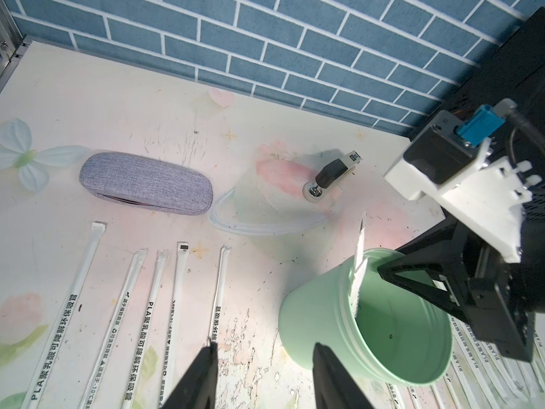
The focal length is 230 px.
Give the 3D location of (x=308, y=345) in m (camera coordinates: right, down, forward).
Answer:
(0.037, 0.139, 0.235)

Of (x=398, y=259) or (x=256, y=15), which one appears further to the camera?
(x=256, y=15)

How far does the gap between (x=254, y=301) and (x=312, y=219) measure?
0.166m

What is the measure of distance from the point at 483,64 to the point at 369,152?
0.254 meters

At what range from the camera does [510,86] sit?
453mm

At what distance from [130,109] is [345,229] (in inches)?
16.33

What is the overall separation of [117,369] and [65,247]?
145mm

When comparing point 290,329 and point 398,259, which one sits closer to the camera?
point 398,259

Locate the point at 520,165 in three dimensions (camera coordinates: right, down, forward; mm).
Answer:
(159, -23, 155)

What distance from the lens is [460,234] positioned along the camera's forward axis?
0.561ft

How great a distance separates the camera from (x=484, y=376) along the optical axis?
376 mm

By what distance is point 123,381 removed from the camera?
0.724 ft

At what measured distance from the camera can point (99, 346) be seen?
8.96 inches

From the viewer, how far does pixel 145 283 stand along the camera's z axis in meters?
0.269

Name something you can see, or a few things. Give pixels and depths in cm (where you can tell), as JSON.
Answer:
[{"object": "grey fabric case", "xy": [144, 188], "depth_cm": 29.0}, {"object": "stapler", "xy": [333, 173], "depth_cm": 38.8}, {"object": "cup", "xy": [316, 319]}]

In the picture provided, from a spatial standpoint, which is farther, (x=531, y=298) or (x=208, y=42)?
(x=208, y=42)

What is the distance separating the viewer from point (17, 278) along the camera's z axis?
230mm

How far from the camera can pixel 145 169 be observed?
0.980 ft
